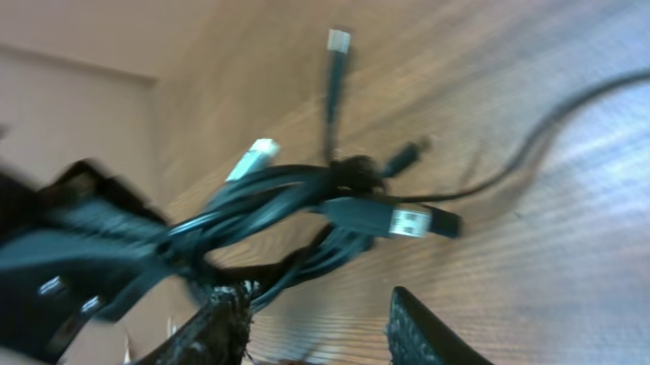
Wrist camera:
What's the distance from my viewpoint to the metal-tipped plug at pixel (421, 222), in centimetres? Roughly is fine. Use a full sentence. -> The depth of the metal-tipped plug at pixel (421, 222) is 13 centimetres.
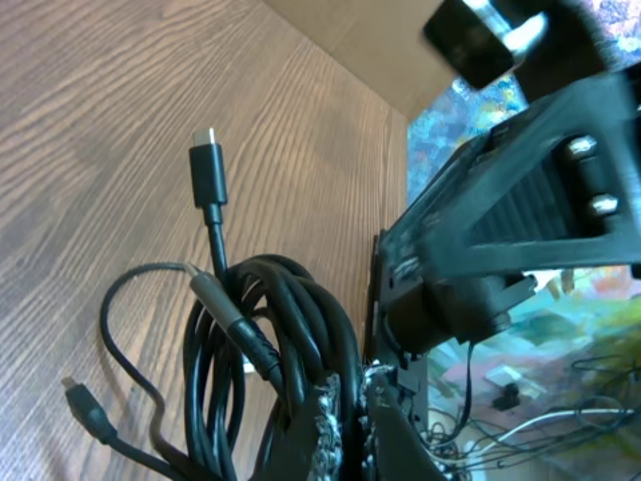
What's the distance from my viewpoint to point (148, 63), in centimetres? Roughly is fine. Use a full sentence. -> The depth of point (148, 63) is 50 centimetres.
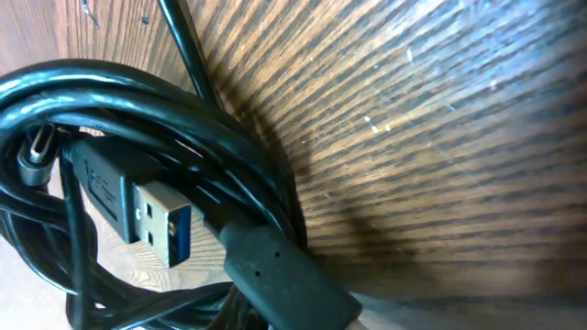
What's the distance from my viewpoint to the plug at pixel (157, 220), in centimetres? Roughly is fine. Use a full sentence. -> The depth of the plug at pixel (157, 220) is 7 centimetres.
